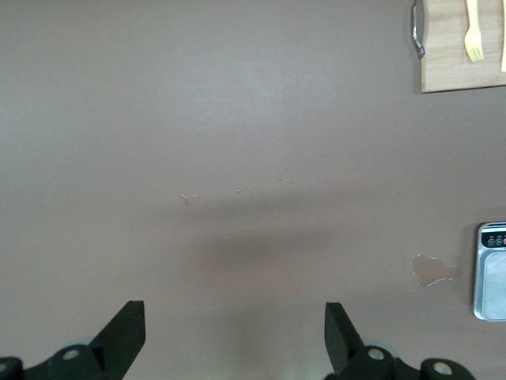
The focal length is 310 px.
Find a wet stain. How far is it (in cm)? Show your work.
Location: (431, 271)
Edge pixels: (413, 270), (456, 270)
Apparent size = 456 - 413 = 43 px
True size ≈ 8.9 cm
Depth = focal length · true size / apparent size = 310 · 8.9 / 43 = 64.2 cm
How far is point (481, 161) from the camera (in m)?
0.576
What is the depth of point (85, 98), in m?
0.562
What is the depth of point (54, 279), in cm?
63.1
